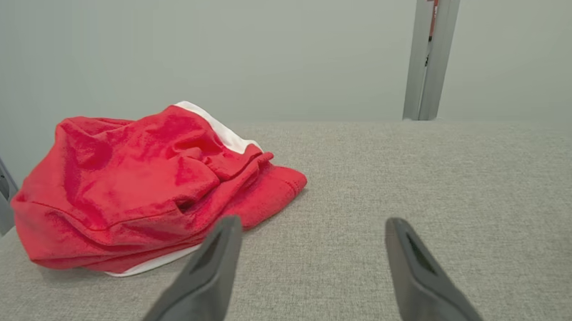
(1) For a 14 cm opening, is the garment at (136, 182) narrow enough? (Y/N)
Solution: N
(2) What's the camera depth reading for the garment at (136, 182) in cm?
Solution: 24.4 cm
